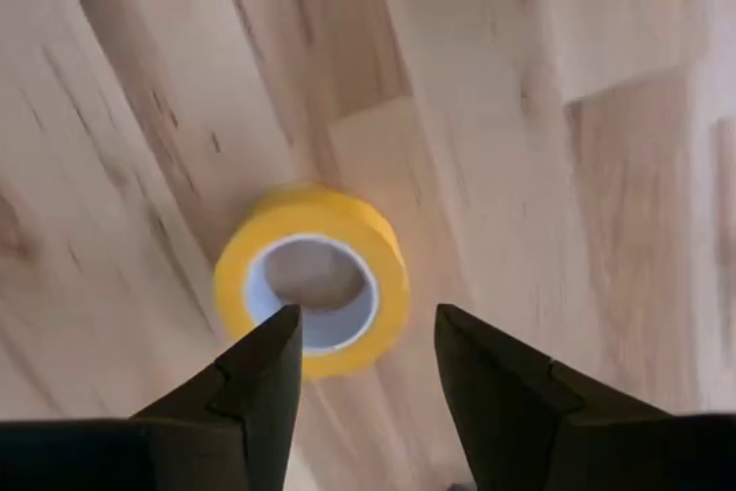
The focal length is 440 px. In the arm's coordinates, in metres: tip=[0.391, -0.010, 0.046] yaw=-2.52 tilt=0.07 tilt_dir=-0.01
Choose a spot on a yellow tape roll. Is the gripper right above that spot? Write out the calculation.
Yellow tape roll: pixel (307, 213)
Spot straight below the gripper: (370, 277)
Error right in the image ≈ -0.018 m
Error up in the image ≈ 0.021 m
Image right, in the arm's axes = (cos(yaw), sin(yaw)) = (cos(-2.52), sin(-2.52)) = (-0.813, -0.582)
Image up, in the arm's axes = (-sin(yaw), cos(yaw)) = (0.582, -0.813)
Move = error right * image right + error up * image up = -0.018 * (-0.813, -0.582) + 0.021 * (0.582, -0.813) = (0.027, -0.007) m
Goal = tip + move = (0.391, -0.010) + (0.027, -0.007) = (0.418, -0.017) m
Length of the move = sqrt(0.027^2 + (-0.007)^2) = 0.028 m
Lined up (within 0.02 m)? 0.028 >= 0.02, so no
